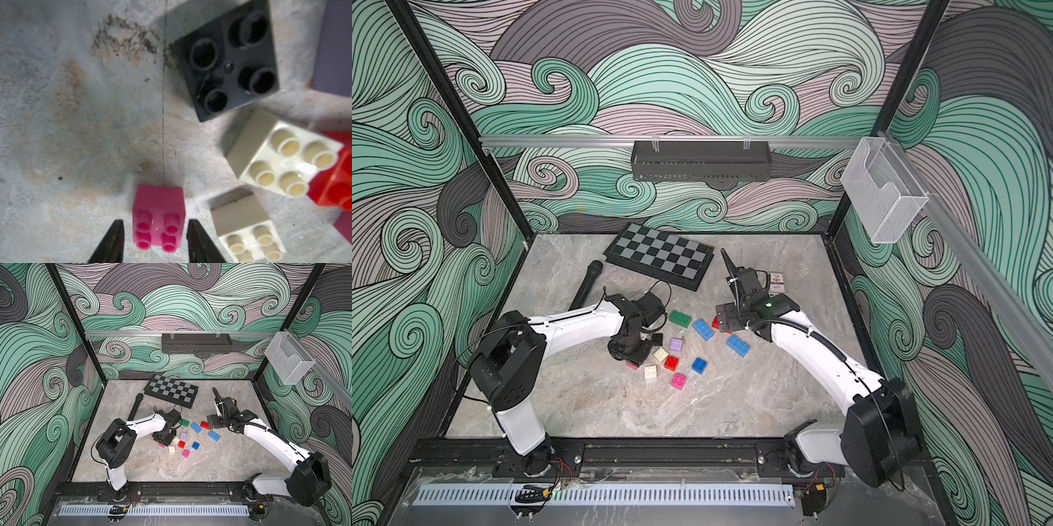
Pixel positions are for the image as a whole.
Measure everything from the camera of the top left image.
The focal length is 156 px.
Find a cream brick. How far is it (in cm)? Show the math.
Location: (245, 228)
Opposite edges: (223, 246), (272, 222)
Span in pixels = sqrt((272 - 223)^2 + (246 - 222)^2) = 55 px
True span: about 3.2 cm
Distance from the camera = focal length * true span / span in pixels = 156 * 3.2 / 55 = 9.1 cm
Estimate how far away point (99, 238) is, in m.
0.136
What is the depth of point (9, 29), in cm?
7.6
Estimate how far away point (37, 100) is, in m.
0.090
